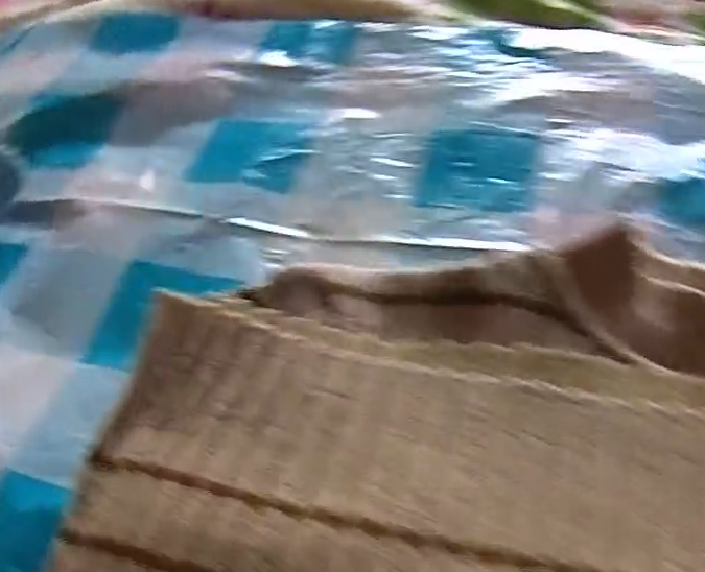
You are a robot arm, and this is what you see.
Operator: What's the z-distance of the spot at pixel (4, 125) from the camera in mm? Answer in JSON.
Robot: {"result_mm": 396}
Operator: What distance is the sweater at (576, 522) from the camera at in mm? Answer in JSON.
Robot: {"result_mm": 218}
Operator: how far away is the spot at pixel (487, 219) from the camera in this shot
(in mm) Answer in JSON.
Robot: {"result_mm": 328}
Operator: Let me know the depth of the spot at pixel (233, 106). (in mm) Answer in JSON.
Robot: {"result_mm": 405}
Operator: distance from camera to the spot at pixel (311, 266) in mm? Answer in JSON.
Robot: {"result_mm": 300}
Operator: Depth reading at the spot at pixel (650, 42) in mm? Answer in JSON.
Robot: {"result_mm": 409}
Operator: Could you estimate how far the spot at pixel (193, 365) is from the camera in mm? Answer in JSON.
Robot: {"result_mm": 259}
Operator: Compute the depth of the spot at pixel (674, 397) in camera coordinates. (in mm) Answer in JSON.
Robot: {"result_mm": 245}
